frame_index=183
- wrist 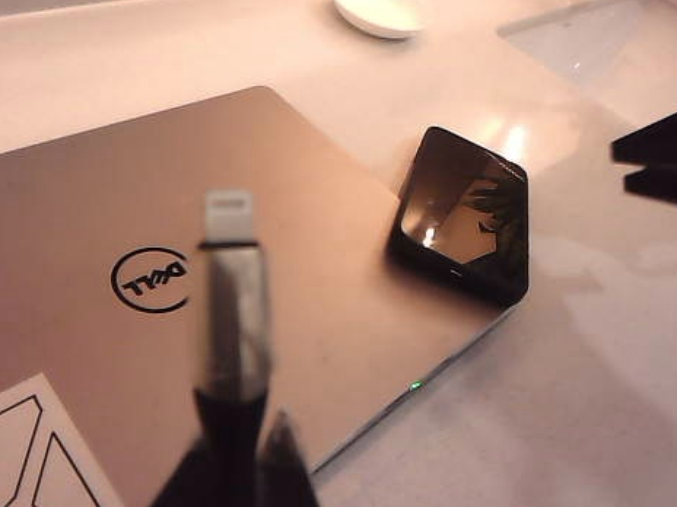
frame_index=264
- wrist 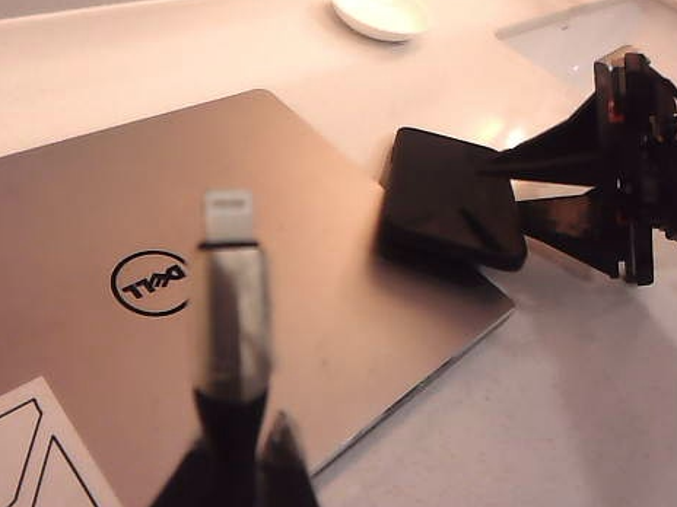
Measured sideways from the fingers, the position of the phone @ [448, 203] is 0.090m to the right.
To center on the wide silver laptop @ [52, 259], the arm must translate left.
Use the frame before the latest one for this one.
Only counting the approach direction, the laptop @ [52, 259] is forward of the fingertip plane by 0.186m.
